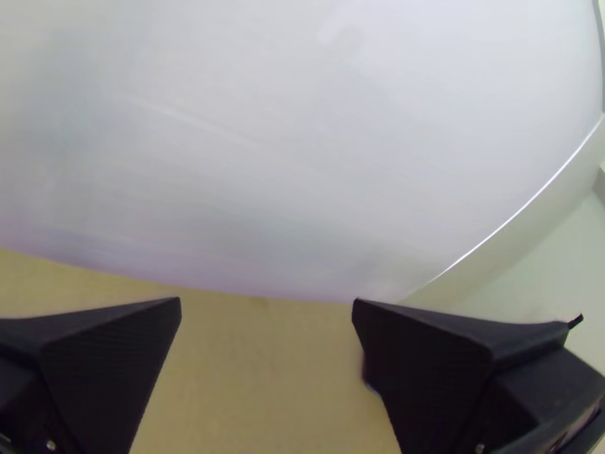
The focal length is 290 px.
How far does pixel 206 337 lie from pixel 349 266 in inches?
19.96

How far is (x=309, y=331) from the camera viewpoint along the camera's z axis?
61.4 cm

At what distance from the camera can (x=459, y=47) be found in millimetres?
383

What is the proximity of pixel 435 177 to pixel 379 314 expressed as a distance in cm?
64.4

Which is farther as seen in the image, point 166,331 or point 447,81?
point 447,81

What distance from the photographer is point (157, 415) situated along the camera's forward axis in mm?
308

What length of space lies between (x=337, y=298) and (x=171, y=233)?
0.659 m

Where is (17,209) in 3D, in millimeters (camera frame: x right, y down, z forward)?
(-534, -37, 348)

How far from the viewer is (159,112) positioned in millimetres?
345

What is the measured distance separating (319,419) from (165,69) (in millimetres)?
640

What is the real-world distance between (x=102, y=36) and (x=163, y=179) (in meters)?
0.256

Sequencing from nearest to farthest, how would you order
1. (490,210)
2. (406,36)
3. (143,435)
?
1. (143,435)
2. (406,36)
3. (490,210)

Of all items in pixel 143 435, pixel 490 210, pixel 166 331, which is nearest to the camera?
pixel 166 331

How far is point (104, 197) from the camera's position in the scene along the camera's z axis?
415mm

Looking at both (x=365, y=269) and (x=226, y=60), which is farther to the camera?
(x=365, y=269)

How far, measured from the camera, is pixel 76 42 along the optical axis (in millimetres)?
220

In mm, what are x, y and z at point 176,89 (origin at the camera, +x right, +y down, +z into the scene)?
(-163, -186, 330)

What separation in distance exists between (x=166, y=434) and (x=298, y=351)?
317 mm

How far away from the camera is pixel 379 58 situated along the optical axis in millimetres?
380

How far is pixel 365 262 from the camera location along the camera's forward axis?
2.826 feet

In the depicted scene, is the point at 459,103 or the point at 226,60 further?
the point at 459,103

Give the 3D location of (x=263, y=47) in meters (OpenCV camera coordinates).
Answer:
(-0.044, -0.236, 0.326)

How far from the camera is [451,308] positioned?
1.901m
